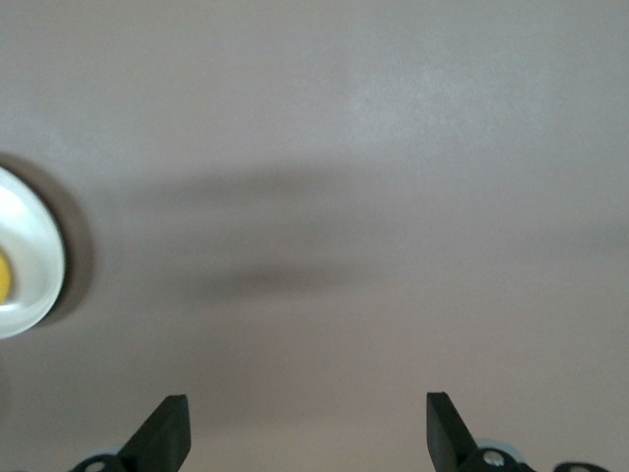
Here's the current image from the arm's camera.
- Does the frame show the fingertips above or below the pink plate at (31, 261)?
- In the frame, the fingertips are below the pink plate at (31, 261).
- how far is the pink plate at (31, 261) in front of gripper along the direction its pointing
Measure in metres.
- Approx. 0.275 metres.
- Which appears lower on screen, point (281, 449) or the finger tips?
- Point (281, 449) is lower in the camera image.
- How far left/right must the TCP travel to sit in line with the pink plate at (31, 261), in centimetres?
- About 31.6 centimetres to the left, I think.
